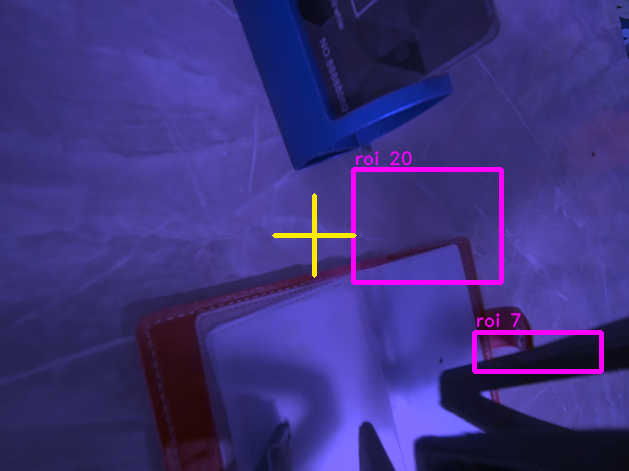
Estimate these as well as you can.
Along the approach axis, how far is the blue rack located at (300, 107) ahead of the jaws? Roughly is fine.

Roughly 0.06 metres

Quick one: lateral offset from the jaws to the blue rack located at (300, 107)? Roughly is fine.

0.01 metres to the left

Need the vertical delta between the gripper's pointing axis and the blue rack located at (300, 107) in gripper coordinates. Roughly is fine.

0.09 metres up

